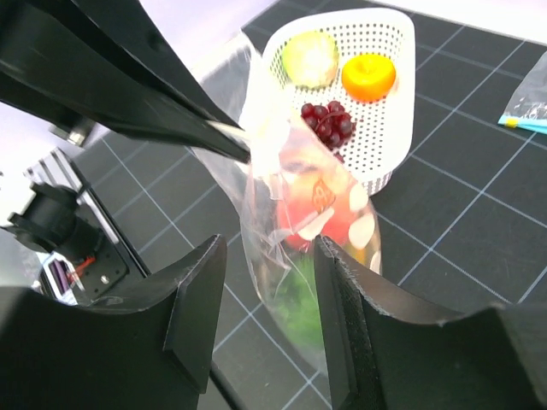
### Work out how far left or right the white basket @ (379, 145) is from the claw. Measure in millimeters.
right 161 millimeters

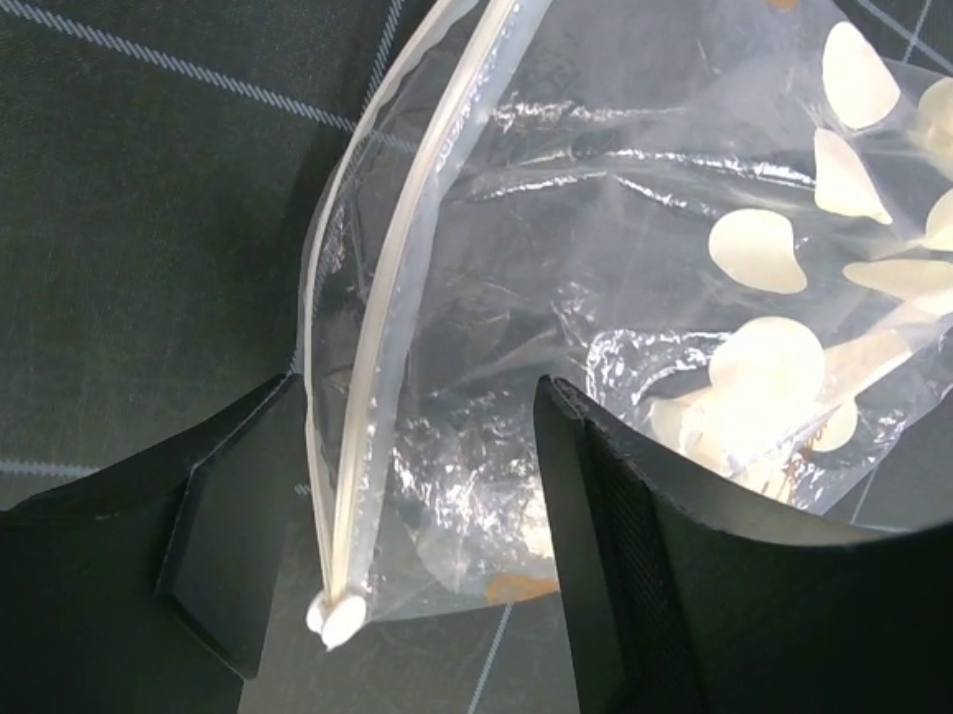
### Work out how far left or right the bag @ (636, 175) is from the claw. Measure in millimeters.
right 61 millimeters

